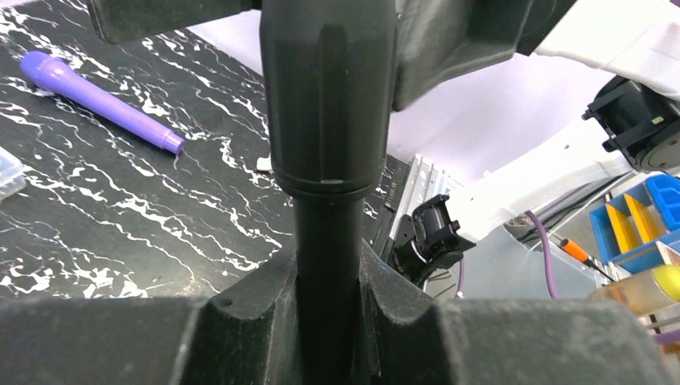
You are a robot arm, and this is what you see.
the spot at (516, 265) distance from lens = 70.7 centimetres
viewer distance to the spot at (523, 305) = 3.4 centimetres
how much farther the spot at (167, 50) is than the spot at (240, 261) = 18.7 centimetres
distant one of the spot at (548, 89), the spot at (597, 162) = the spot at (548, 89)
the spot at (609, 235) depth = 241.5 centimetres
